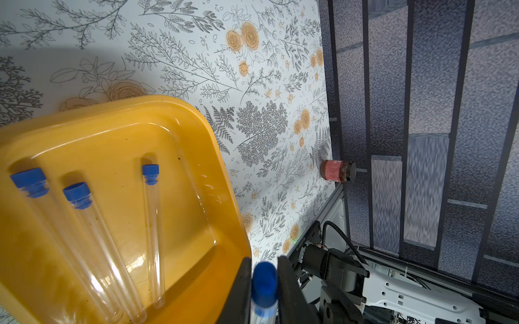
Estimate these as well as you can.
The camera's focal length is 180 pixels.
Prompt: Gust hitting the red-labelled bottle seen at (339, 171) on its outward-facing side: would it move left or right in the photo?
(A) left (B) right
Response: (A)

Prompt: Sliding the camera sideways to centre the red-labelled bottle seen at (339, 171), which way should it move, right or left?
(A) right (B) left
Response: (A)

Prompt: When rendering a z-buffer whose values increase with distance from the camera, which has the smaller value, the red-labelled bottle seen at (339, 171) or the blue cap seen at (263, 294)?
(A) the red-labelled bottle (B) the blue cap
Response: (B)

